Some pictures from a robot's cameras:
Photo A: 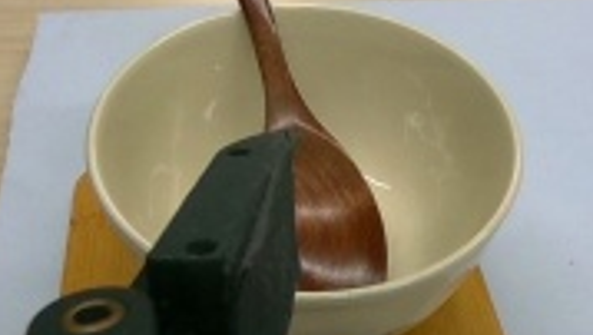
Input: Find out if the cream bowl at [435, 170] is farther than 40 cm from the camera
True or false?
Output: false
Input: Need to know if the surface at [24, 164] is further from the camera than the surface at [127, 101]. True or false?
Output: true
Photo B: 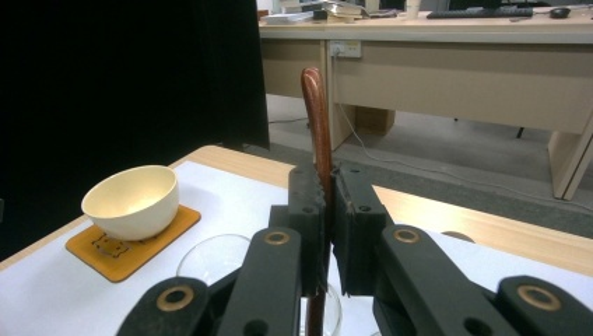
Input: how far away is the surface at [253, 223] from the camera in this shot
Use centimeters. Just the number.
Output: 43.3
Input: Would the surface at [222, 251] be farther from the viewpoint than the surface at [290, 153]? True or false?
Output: false
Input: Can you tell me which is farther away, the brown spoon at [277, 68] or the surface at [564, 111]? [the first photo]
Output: surface at [564, 111]
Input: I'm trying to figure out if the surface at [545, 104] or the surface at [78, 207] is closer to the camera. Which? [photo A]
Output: surface at [78, 207]
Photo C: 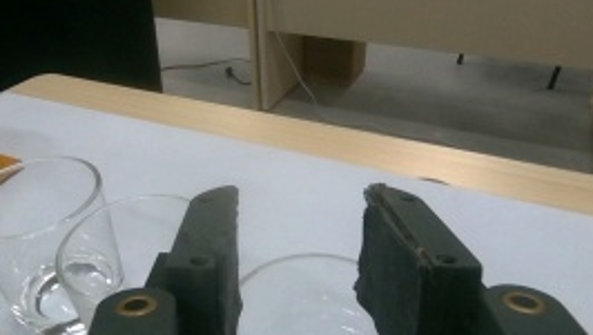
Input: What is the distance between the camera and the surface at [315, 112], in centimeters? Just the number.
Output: 196.6
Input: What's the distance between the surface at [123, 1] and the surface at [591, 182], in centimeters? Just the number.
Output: 142.7
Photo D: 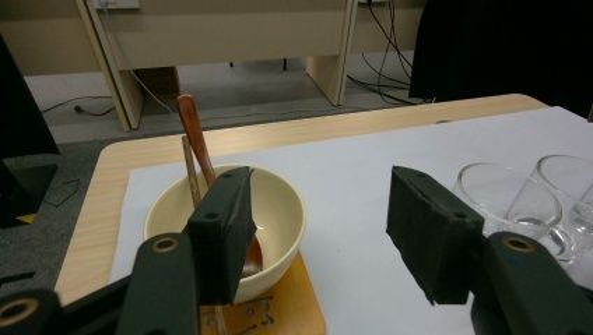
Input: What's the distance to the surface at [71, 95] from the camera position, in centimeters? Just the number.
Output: 189.5
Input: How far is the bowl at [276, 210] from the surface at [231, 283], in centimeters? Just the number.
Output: 20.6
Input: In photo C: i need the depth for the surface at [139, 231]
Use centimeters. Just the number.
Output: 24.3
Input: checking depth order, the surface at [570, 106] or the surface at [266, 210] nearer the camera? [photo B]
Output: surface at [266, 210]
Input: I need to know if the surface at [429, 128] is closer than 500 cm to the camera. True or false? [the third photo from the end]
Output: true
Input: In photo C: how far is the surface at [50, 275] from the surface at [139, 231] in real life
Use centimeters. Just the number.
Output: 5.0
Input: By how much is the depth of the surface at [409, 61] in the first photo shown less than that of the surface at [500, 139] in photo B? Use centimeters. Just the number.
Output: 168.6
